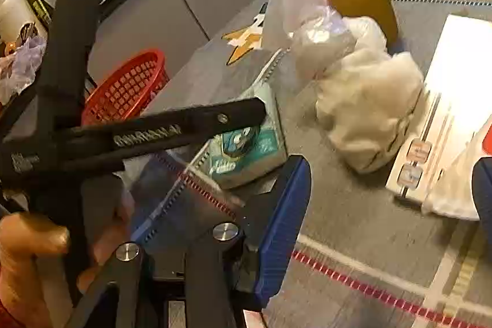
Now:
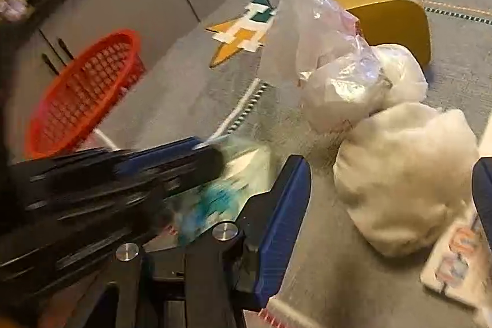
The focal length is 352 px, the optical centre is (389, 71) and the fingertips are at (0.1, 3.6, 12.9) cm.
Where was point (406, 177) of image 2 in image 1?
[364, 96]
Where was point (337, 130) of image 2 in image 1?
[318, 76]
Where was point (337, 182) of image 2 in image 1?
[318, 112]
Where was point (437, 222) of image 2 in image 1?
[394, 135]
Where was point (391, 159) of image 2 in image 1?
[352, 84]
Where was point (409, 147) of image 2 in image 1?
[366, 75]
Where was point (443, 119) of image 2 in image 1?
[394, 58]
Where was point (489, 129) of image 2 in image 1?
[432, 65]
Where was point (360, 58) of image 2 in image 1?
[329, 20]
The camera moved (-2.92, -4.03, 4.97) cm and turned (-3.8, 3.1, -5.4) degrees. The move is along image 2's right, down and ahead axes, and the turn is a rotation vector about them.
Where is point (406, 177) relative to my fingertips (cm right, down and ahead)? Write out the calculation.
Match in image 1: (364, 96)
Lens distortion: small
Without the rotation = (364, 96) rotated by (3.8, -3.1, 5.4) degrees = (344, 69)
Parallax in y = 69 - 177 = -108 px
Pixels from centre = 69 - 71 = -2 px
Depth = (focal length · move down - pixels from centre · move ahead) / parallax = (352 · (-4.03) - (-2) · 4.97) / (-108) = (-1418.56 - (-9.94)) / (-108) = -1408.62 / (-108) = 13.0 cm
Right of the camera ≈ 0.6 cm
Down from the camera ≈ 4.1 cm
From the fingertips = (right, down, depth) - fingertips = (0.6, 4.1, 13.0) - (0.1, 3.6, 12.9) = (0.5, 0.5, 0.1) cm
Between the fingers? yes
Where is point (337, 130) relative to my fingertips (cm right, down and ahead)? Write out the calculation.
Match in image 1: (318, 76)
Lens distortion: small
Without the rotation = (318, 76) rotated by (3.8, -3.1, 5.4) degrees = (299, 45)
Parallax in y = 45 - 130 = -85 px
Pixels from centre = 45 - 71 = -26 px
Depth = (focal length · move down - pixels from centre · move ahead) / parallax = (352 · (-4.03) - (-26) · 4.97) / (-85) = (-1418.56 - (-129.22)) / (-85) = -1289.34 / (-85) = 15.2 cm
Right of the camera = (x - centre x) · depth / focal length = (337 - 389) · 15.2 / 352 = -2.2 cm
Down from the camera = (y - centre y) · depth / focal length = (130 - 71) · 15.2 / 352 = 2.5 cm
From the fingertips = (right, down, depth) - fingertips = (-2.2, 2.5, 15.2) - (0.1, 3.6, 12.9) = (-2.3, -1.1, 2.3) cm
Between the fingers? no
